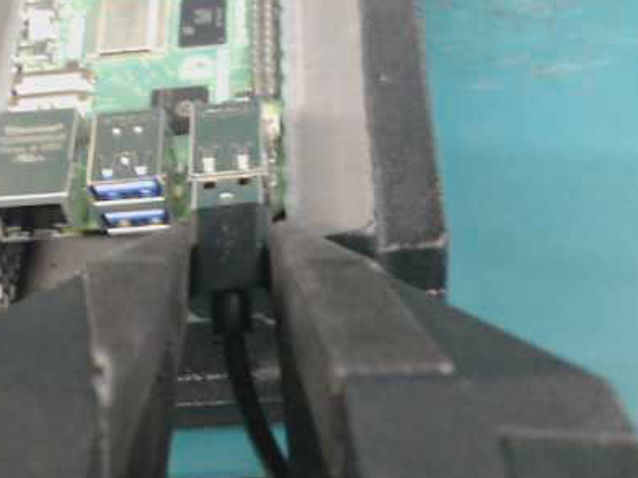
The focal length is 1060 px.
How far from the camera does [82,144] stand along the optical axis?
0.211 m

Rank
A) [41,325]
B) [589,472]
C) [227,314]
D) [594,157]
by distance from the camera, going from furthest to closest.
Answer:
[594,157] > [227,314] > [41,325] > [589,472]

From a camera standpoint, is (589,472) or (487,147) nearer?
(589,472)

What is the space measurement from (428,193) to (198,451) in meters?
0.081

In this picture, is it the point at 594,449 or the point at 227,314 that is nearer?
the point at 594,449

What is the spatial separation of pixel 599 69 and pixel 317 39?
107mm

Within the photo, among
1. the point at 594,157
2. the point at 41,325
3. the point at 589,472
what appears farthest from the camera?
the point at 594,157

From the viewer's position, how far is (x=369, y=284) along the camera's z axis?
12.8 cm

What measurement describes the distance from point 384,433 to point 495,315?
6.70 inches

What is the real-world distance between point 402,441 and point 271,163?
0.423 ft

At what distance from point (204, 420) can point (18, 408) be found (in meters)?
0.157

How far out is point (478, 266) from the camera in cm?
26.6

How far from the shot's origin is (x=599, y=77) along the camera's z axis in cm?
30.2

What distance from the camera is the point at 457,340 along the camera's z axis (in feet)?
0.358

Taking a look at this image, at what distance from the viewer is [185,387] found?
0.241m

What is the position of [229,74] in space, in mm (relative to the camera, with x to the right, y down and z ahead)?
(-20, -36, 231)

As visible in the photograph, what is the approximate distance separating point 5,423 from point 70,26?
0.172 m

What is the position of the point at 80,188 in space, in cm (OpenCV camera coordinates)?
(-4.7, -1.0, 20.4)

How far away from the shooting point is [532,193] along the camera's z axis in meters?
0.279

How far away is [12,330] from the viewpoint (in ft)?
0.353

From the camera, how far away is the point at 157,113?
20.4cm

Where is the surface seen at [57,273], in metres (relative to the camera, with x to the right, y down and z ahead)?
(-0.058, 0.008, 0.233)
